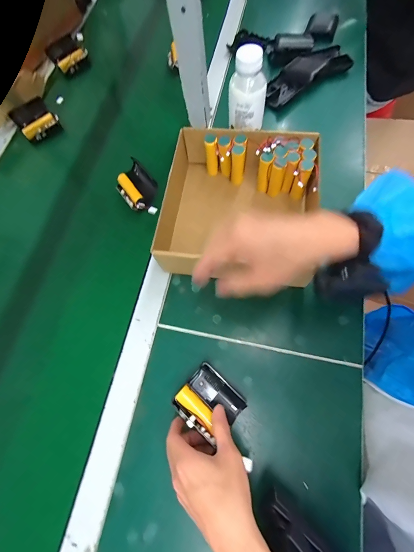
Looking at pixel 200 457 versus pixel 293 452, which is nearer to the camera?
pixel 200 457

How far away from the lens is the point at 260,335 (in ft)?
1.25

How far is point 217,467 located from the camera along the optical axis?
260 mm

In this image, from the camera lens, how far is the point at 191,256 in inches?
13.91

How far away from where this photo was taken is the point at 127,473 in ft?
1.08

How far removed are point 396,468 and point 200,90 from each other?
1.927ft

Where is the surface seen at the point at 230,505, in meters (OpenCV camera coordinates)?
(0.022, 0.210, 0.235)

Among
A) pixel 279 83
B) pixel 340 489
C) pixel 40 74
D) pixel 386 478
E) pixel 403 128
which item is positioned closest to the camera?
pixel 386 478

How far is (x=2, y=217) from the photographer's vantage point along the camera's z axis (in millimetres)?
561

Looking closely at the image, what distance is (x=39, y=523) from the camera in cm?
45.2

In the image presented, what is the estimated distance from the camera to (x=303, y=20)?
0.79m

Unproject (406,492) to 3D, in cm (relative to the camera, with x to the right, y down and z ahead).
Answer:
(18.1, 19.6, 23.3)

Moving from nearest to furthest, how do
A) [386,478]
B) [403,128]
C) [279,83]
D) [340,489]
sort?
[386,478] < [340,489] < [279,83] < [403,128]

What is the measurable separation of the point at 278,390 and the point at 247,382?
44mm

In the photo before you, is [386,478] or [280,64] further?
[280,64]

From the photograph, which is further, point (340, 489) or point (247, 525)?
point (340, 489)

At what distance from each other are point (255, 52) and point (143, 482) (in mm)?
615

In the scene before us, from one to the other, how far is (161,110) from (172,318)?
812mm

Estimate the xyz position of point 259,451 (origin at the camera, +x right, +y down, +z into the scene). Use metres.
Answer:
(0.068, 0.225, 0.329)

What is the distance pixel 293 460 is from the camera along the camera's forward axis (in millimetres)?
327

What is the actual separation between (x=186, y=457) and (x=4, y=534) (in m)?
0.39

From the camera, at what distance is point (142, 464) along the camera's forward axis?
33.3cm

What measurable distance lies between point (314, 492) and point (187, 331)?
252 mm
